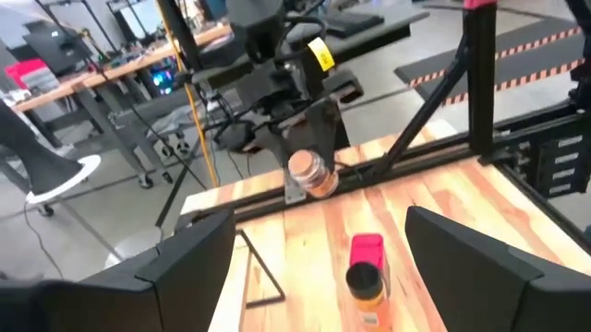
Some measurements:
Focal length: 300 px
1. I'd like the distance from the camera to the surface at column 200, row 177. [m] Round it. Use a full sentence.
The camera is separated from the surface at column 200, row 177 by 2.53m.
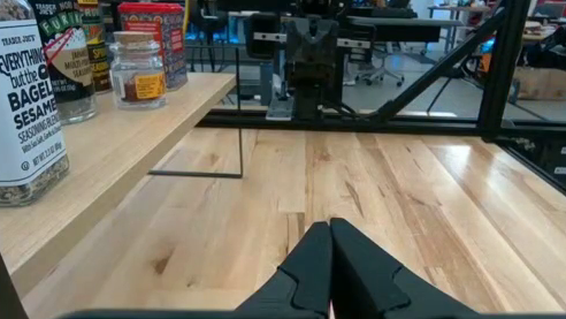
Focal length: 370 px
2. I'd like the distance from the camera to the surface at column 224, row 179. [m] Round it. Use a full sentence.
The camera is separated from the surface at column 224, row 179 by 0.57m.
